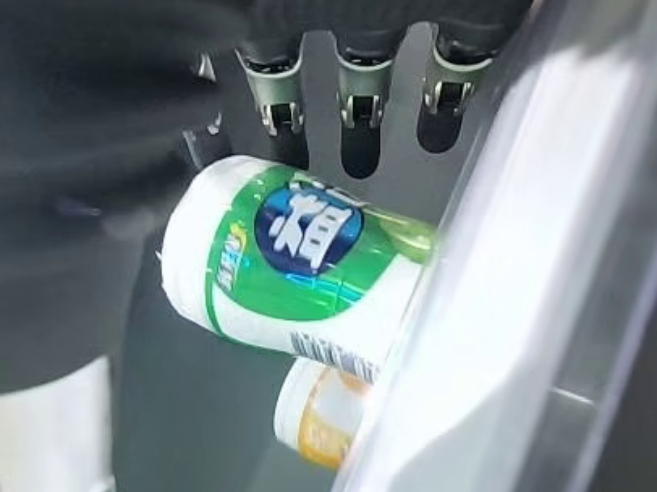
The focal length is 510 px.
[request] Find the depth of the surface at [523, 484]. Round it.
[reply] around 4 inches
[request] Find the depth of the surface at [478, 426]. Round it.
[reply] around 4 inches
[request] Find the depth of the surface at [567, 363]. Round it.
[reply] around 4 inches
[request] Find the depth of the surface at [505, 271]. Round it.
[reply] around 4 inches
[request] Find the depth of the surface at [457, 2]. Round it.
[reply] around 3 inches
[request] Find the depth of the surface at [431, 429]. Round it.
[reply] around 4 inches
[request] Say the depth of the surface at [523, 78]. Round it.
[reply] around 5 inches
